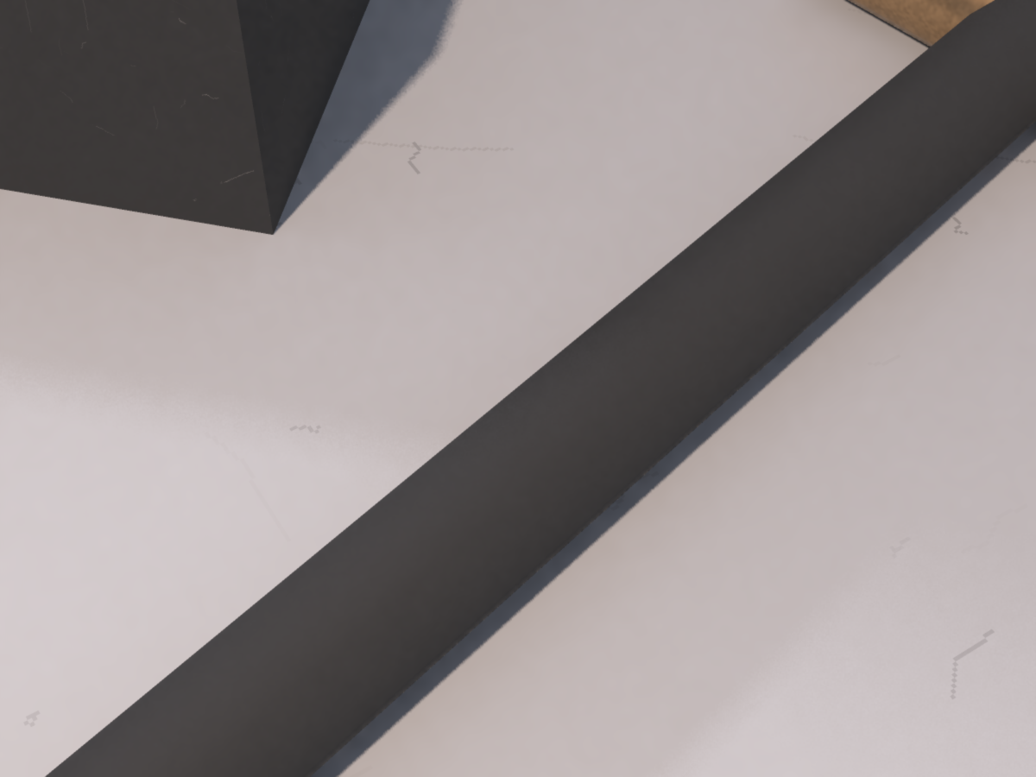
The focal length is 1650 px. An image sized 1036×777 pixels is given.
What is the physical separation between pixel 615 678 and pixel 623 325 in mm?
58

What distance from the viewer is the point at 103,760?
22.7 centimetres

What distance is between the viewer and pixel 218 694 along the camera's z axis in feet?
0.761

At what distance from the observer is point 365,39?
35.4cm

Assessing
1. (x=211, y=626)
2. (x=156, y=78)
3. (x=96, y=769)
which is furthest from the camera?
(x=156, y=78)

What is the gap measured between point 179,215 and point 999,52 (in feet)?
0.530

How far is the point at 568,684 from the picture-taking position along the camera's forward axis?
0.262 m

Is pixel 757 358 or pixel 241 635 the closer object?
pixel 241 635

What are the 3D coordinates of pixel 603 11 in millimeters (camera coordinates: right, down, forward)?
(19, -83, 361)

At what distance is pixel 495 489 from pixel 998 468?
0.094 metres

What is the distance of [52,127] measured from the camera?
30.8 centimetres

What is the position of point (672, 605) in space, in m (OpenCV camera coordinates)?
(0.025, 0.036, 0.271)

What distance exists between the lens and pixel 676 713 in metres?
0.259

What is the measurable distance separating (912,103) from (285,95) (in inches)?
4.63

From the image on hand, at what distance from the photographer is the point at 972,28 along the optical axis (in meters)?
0.322

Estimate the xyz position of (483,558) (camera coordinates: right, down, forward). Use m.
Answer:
(-0.005, 0.026, 0.251)

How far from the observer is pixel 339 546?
25.0 centimetres

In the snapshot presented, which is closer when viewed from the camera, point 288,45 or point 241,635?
point 241,635

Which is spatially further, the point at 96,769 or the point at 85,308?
the point at 85,308

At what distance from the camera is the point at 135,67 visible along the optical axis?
29.1 centimetres

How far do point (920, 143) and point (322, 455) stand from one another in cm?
12.3

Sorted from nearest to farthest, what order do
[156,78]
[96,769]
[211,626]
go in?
[96,769], [211,626], [156,78]

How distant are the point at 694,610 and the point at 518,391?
1.82 inches
